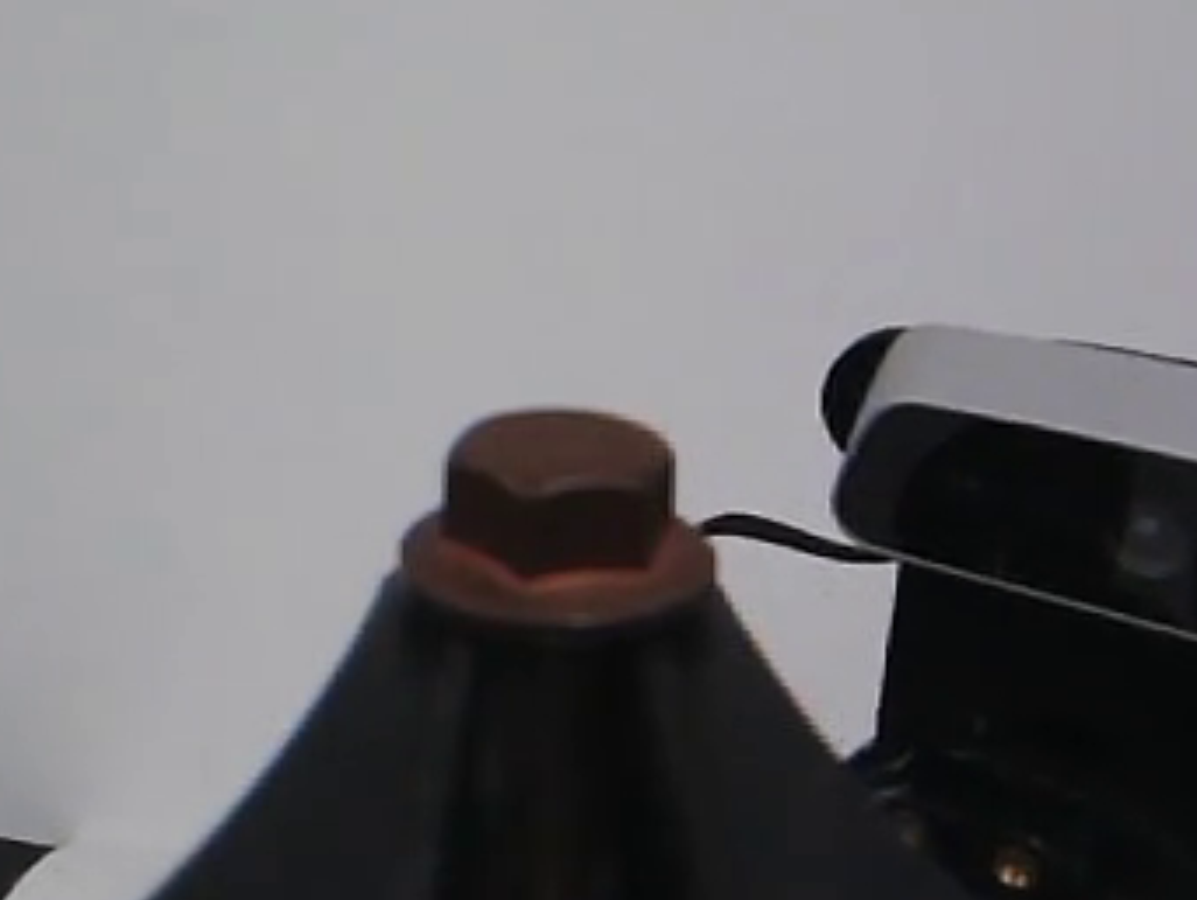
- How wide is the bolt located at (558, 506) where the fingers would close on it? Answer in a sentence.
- The physical width of the bolt located at (558, 506) comes out to 15 mm.
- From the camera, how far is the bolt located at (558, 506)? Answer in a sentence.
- From the viewpoint of this photo, the bolt located at (558, 506) is 106 mm away.
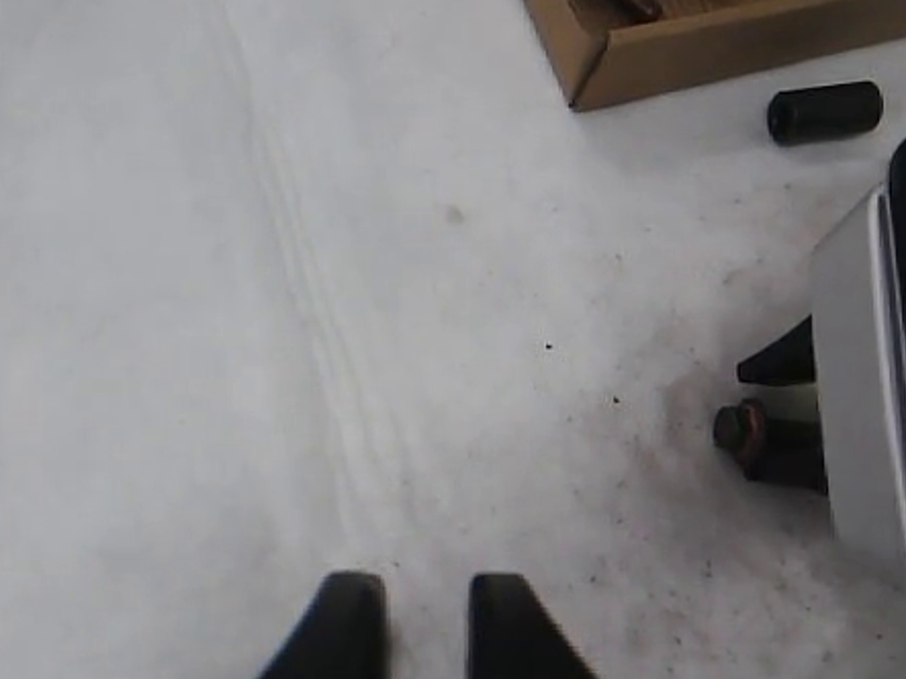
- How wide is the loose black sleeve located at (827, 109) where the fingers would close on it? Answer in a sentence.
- The physical width of the loose black sleeve located at (827, 109) comes out to 19 mm.
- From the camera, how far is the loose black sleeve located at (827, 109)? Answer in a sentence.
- From the viewpoint of this photo, the loose black sleeve located at (827, 109) is 347 mm away.
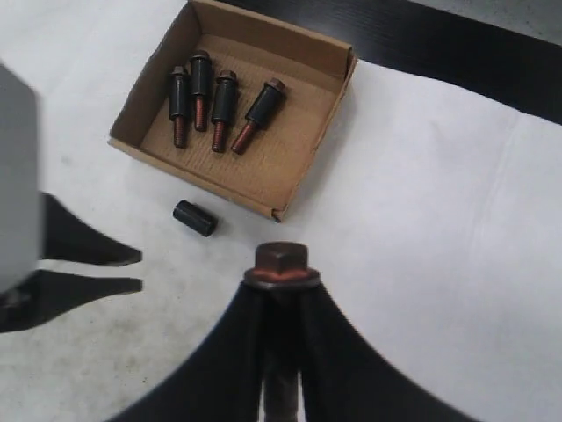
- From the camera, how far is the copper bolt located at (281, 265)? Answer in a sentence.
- From the viewpoint of this photo, the copper bolt located at (281, 265) is 106 mm away.
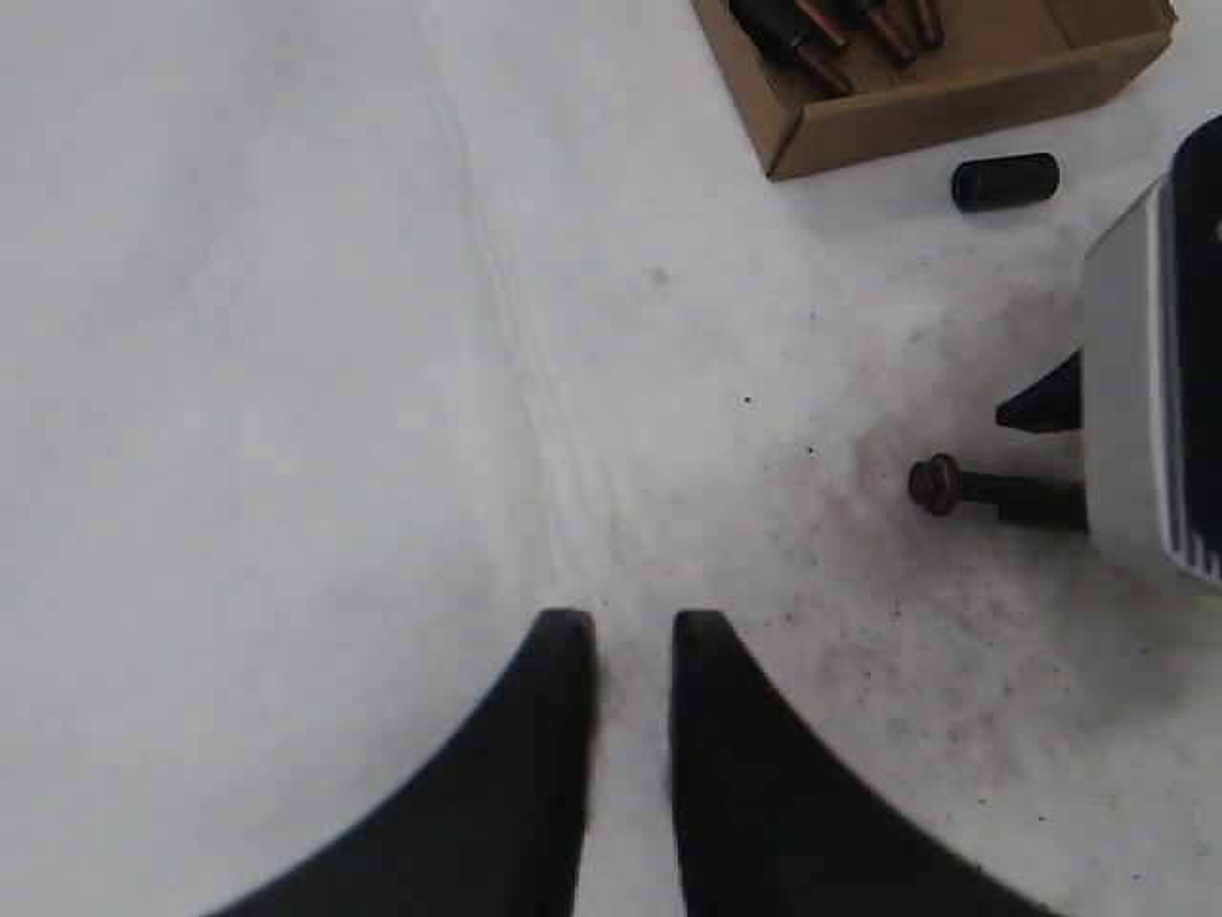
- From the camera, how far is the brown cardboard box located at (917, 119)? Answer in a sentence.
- From the viewpoint of this photo, the brown cardboard box located at (917, 119) is 345 mm away.
